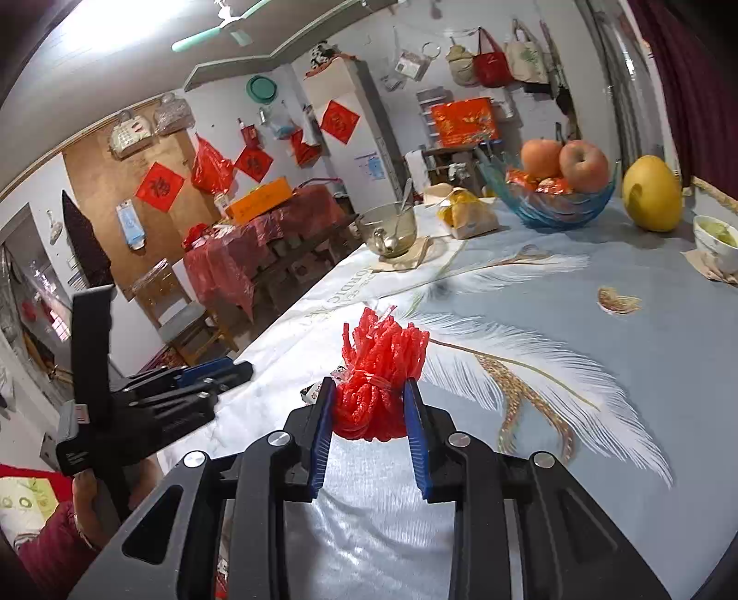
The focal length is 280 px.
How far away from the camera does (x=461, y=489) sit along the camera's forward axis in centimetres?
6.1

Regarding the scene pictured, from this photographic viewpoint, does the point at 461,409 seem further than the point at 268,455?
Yes

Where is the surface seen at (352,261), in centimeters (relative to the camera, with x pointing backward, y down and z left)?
(-53.9, -10.3, 3.7)

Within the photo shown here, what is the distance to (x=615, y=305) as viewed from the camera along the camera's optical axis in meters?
0.219

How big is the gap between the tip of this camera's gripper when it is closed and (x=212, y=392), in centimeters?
12.0

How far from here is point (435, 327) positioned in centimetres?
30.0

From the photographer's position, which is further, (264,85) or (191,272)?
(264,85)

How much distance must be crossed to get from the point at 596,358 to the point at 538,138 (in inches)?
88.55

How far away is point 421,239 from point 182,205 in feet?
7.223

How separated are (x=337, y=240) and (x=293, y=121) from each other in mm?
1700

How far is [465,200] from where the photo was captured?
438 mm

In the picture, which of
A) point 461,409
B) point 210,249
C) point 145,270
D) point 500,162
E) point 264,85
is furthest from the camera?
point 264,85

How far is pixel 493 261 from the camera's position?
36.7 cm

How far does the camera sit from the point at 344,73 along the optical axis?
5.517 ft

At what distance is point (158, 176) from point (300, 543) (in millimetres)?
2487

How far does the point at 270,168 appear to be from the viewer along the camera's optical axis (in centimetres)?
240.2

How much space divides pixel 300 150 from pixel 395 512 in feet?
10.010

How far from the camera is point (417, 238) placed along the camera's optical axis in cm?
50.1

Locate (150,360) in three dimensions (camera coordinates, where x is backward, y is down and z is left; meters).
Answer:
(-1.680, 0.350, 1.714)

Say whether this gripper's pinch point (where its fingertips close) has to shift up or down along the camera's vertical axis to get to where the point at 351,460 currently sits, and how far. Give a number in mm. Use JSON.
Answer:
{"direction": "down", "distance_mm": 78}

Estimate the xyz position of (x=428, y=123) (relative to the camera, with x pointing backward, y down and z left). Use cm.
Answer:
(-186.5, -152.9, -45.3)

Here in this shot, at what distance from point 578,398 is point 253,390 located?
0.334 metres

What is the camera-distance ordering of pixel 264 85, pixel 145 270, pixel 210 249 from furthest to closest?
pixel 264 85 → pixel 145 270 → pixel 210 249

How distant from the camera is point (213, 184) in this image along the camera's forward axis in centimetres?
191.5

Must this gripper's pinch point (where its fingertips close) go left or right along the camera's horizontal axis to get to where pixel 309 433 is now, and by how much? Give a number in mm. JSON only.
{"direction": "left", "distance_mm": 21}

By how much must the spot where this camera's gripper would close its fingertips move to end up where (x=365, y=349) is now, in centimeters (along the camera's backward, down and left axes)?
(-0.8, -2.0, 0.4)

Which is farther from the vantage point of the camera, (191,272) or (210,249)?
(191,272)
